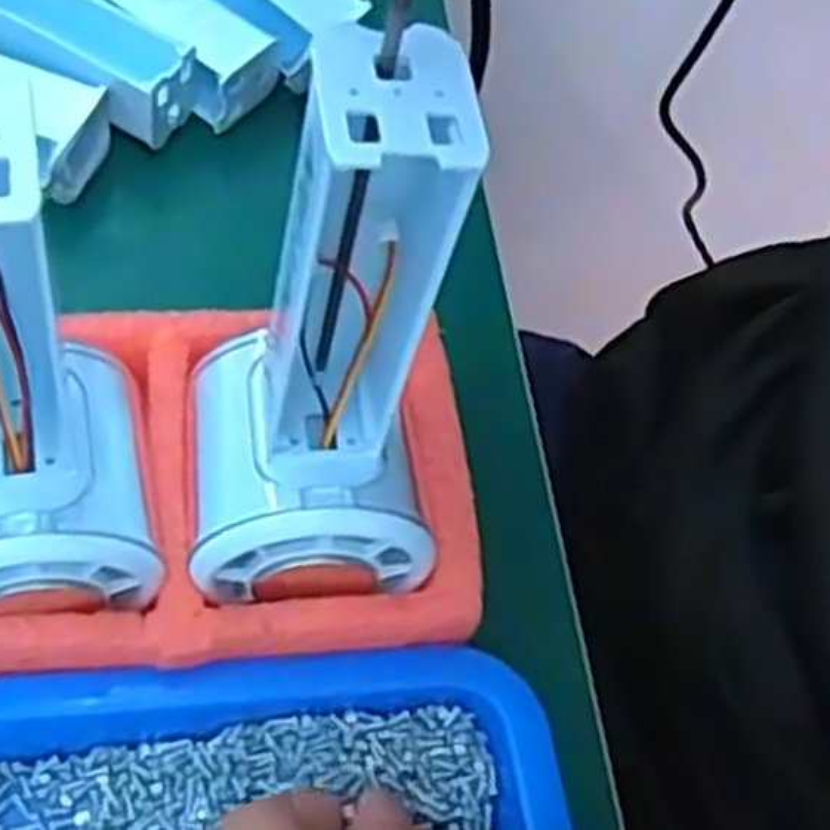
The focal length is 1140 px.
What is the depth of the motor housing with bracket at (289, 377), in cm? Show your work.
Edges: (326, 33), (249, 603)
Actual span ≈ 11.9 cm
Span in the image = sqrt((326 - 249)^2 + (603 - 33)^2) = 575 px
Depth = focal length * actual span / span in the image = 1140 * 11.9 / 575 = 23.6 cm
